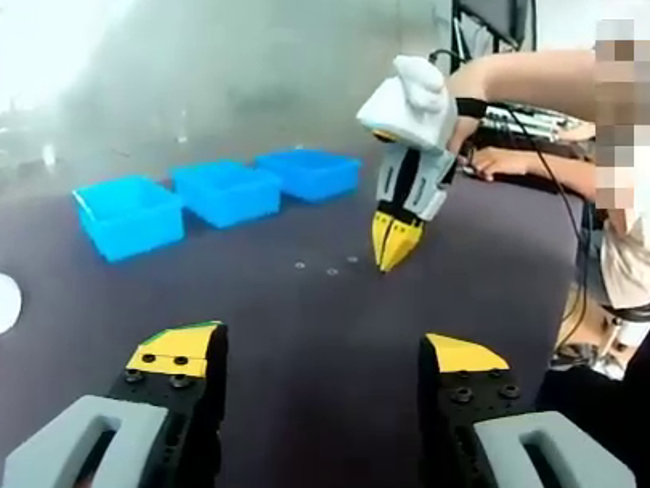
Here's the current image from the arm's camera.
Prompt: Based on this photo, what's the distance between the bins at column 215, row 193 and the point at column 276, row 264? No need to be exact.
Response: 0.14 m

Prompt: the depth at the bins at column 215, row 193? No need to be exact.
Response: 0.42 m

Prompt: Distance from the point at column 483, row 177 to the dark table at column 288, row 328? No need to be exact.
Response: 0.62 m

